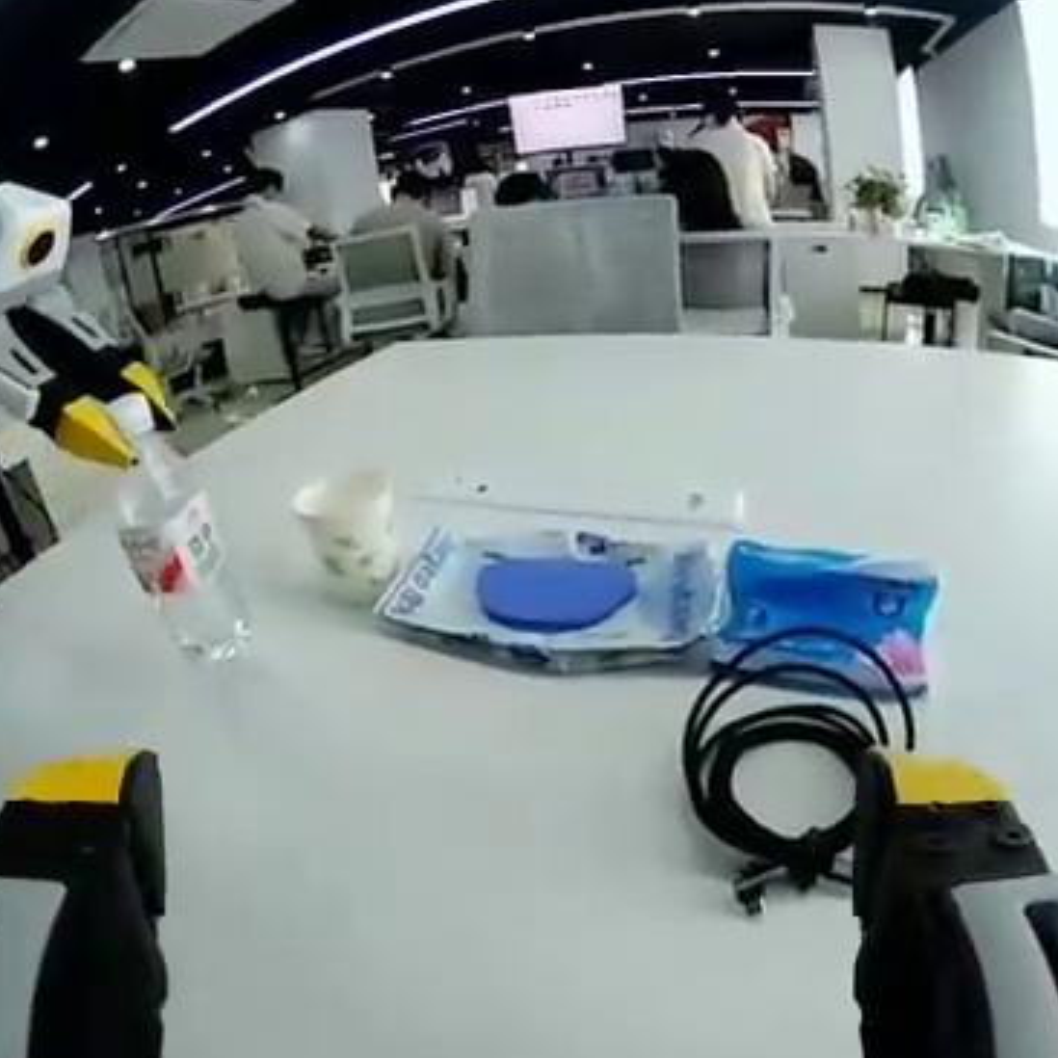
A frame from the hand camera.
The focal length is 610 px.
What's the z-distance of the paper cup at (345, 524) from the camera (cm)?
It's about 43.0 cm away.
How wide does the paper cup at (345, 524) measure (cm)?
Looks like 6.2 cm.
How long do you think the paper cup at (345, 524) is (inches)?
3.9 in or so.
